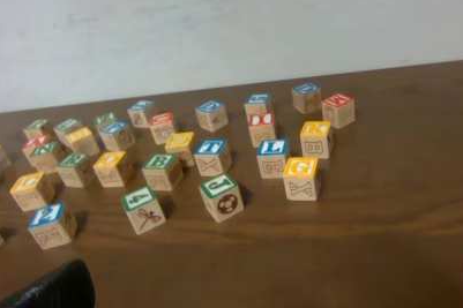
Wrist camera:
**Do we move right or left to line up with the block at (219, 189)?**
left

**Along the approach axis only, how far from the fingertips to the block at (219, 189)? I need it in centimetres.**
22.7

